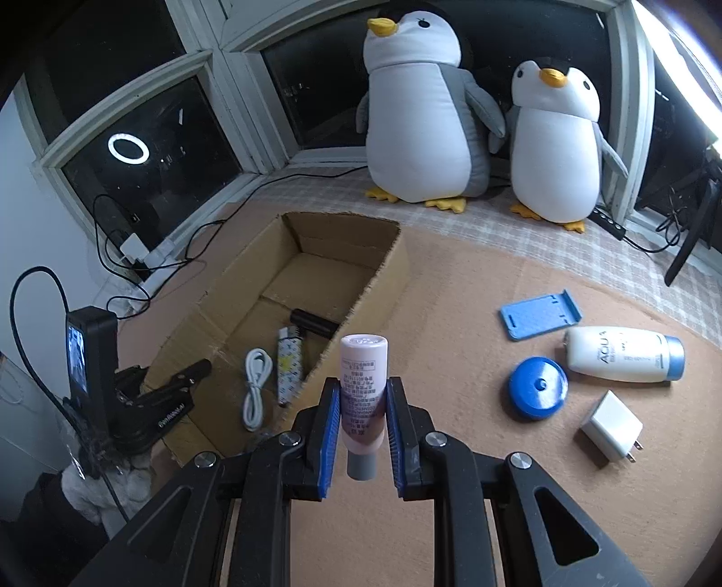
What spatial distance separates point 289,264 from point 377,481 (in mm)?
261

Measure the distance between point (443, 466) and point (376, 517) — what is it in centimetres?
13.7

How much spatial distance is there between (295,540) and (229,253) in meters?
0.407

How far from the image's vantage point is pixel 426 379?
0.704 feet

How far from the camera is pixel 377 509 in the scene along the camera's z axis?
0.162m

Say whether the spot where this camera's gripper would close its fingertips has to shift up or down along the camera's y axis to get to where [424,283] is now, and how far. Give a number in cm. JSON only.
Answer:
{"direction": "up", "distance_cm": 6.7}

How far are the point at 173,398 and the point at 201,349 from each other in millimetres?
88

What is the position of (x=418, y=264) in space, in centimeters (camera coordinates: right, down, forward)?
(5.9, -5.2, 29.0)

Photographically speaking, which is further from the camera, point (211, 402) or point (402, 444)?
point (211, 402)

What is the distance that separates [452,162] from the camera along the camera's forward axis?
0.286 metres

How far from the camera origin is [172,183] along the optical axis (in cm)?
45.6

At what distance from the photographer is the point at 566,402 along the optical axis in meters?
0.167

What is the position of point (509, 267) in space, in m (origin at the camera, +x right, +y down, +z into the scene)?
(0.152, -0.049, 0.258)

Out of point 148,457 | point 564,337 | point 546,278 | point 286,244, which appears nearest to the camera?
point 148,457

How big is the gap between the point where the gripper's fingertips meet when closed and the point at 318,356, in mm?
124

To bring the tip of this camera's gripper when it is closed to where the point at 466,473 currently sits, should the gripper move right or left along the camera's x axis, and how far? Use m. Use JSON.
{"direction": "right", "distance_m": 0.027}

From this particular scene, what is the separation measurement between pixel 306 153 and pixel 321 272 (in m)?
0.423

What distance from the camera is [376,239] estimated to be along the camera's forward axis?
265mm

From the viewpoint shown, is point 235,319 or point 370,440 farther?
point 235,319

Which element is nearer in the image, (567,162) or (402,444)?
(402,444)

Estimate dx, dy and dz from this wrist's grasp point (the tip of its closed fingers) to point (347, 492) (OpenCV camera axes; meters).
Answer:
(-0.012, 0.094, 0.046)

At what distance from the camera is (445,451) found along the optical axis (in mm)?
72

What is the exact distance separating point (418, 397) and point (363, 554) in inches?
5.14

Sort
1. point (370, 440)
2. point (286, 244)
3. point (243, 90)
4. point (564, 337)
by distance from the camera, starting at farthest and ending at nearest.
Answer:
1. point (243, 90)
2. point (286, 244)
3. point (564, 337)
4. point (370, 440)

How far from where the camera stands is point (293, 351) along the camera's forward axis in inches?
9.58

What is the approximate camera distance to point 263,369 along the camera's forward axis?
0.789ft

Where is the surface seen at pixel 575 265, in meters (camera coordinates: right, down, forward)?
(0.234, -0.053, 0.238)
